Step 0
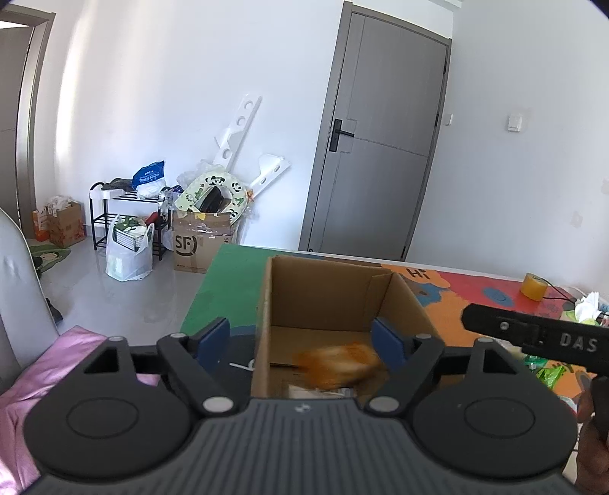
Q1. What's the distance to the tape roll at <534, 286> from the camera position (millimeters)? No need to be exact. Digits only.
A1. 573

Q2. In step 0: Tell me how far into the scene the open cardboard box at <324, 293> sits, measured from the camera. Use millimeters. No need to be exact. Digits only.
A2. 337

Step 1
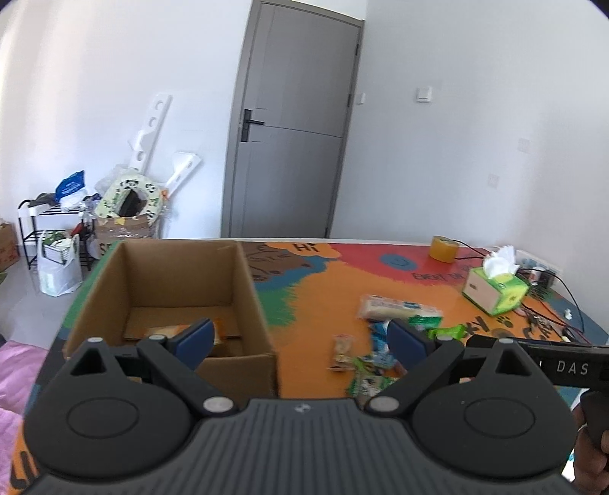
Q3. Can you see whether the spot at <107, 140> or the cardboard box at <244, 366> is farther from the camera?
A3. spot at <107, 140>

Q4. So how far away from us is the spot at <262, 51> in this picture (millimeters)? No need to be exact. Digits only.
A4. 1578

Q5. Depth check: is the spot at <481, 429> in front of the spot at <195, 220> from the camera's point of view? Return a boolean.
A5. true

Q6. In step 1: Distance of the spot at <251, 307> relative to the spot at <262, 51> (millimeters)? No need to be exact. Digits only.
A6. 1975

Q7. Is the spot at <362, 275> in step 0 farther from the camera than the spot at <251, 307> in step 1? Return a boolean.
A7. true

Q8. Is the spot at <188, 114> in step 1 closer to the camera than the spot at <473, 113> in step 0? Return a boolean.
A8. false

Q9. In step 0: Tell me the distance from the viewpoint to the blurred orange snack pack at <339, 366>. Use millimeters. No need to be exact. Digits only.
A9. 243

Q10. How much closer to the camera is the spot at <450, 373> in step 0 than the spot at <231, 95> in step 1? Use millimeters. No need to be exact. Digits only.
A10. 1567

